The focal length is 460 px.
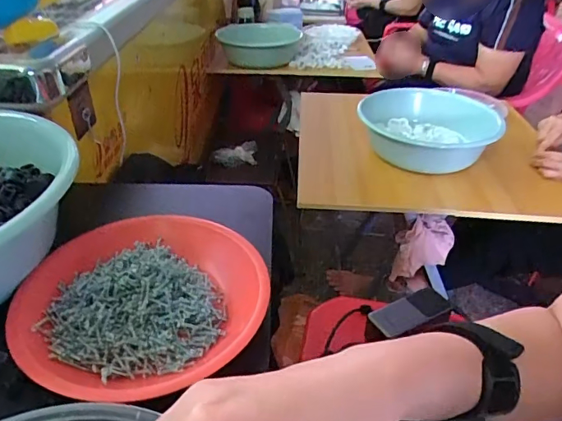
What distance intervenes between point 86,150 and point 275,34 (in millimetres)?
1400

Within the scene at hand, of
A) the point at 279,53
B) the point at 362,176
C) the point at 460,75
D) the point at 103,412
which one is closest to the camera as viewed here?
the point at 103,412

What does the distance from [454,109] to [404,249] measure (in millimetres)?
399

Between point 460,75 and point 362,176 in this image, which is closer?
point 362,176

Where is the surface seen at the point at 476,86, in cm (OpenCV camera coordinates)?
(66.8, -42.2, 158.6)

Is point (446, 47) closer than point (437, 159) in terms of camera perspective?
No

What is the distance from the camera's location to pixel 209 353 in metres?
0.33

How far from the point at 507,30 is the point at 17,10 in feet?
4.75

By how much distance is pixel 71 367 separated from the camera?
323 mm

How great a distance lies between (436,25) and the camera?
5.754 feet

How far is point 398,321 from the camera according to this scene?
709 millimetres

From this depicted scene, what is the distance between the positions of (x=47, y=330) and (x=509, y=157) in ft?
4.61

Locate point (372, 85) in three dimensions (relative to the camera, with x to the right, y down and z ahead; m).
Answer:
(0.398, -0.542, 2.008)

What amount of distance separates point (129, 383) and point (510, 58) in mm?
1653

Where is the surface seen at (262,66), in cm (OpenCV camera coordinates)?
(-7.2, -56.0, 177.8)

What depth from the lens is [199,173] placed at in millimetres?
892

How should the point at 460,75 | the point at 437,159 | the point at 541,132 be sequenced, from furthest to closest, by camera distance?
the point at 460,75, the point at 541,132, the point at 437,159

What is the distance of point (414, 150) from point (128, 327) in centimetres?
80.6

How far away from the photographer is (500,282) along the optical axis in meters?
1.49

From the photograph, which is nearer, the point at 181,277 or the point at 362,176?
the point at 181,277

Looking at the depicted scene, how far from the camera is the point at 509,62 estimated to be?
1.57m

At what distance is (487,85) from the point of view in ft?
5.20

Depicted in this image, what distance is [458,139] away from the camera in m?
1.16
